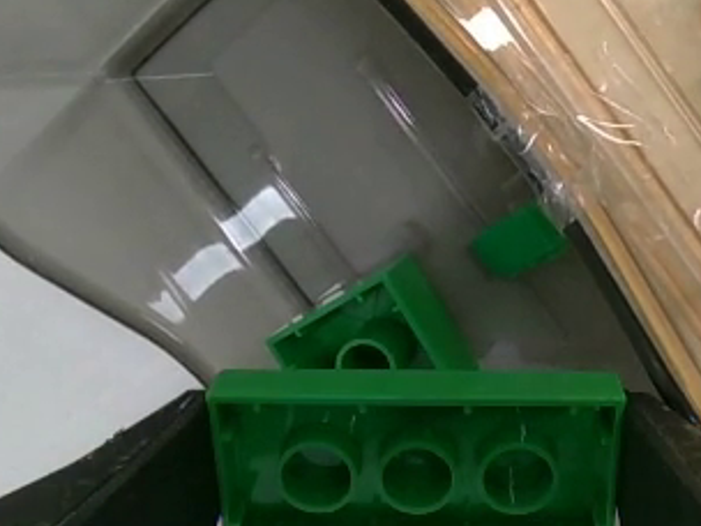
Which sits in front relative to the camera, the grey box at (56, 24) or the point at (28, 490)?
the point at (28, 490)
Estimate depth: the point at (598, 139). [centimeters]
about 18.3 cm
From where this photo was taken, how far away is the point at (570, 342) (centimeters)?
about 19.8 cm
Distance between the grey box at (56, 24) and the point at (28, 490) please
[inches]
about 4.1 in
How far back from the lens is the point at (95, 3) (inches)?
about 7.2 in
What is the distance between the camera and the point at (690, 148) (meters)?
about 0.180 m
